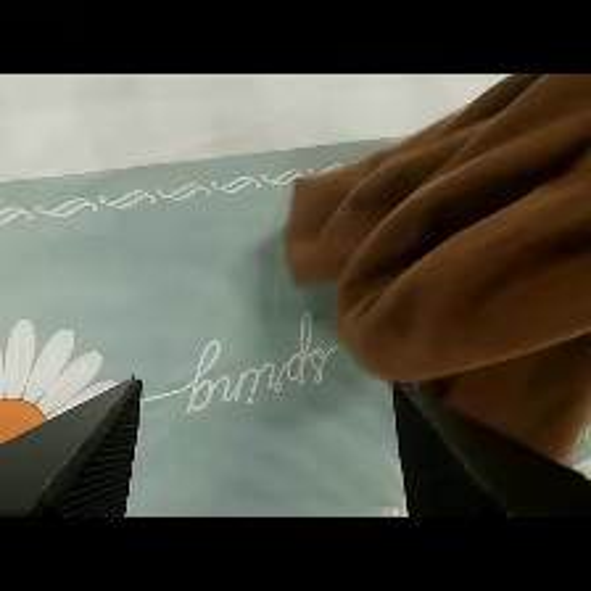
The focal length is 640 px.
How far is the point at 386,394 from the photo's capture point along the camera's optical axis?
41.0 cm

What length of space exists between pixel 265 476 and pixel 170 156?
0.642 feet

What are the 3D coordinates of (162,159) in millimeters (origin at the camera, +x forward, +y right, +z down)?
(375, -67, -87)

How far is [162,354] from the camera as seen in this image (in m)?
0.357

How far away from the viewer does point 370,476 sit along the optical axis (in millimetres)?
391

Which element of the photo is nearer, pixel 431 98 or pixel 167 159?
pixel 167 159

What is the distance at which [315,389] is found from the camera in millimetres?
390

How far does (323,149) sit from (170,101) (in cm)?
10.4

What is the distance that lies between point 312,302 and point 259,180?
3.28 inches

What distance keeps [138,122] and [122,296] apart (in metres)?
0.104

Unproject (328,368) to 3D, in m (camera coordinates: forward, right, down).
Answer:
(0.397, 0.033, 0.039)

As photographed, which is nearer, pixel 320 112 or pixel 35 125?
pixel 35 125

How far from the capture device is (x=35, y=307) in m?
0.334

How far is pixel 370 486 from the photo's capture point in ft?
1.280

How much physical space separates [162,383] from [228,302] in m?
0.062

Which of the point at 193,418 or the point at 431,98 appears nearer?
the point at 193,418

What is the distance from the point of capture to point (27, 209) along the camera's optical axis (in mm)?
340

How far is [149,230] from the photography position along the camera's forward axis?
365 millimetres

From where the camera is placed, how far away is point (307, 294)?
15.72 inches

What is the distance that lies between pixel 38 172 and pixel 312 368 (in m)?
0.194

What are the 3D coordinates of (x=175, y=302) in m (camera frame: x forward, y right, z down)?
(0.365, -0.058, -0.002)
